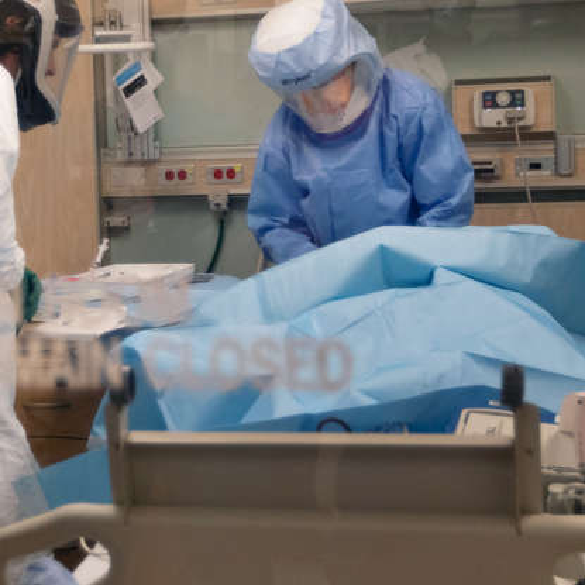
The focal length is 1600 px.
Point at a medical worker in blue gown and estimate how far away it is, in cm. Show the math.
Location: (346, 136)
Opposite edges: (282, 3), (386, 223)
Apparent size = sqrt((386 - 282)^2 + (223 - 3)^2) = 243 px
Real size: about 61.6 cm
Distance from the camera = focal length * real size / apparent size = 1600 * 61.6 / 243 = 405.6 cm
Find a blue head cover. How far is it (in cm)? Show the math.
Location: (313, 50)
Opposite edges: (251, 35), (384, 66)
Apparent size = sqrt((384 - 251)^2 + (66 - 35)^2) = 137 px
Real size: about 33.1 cm
Distance from the camera = focal length * real size / apparent size = 1600 * 33.1 / 137 = 386.6 cm
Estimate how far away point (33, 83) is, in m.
3.408
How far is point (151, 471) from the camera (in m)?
1.953
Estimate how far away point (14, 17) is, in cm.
334.5
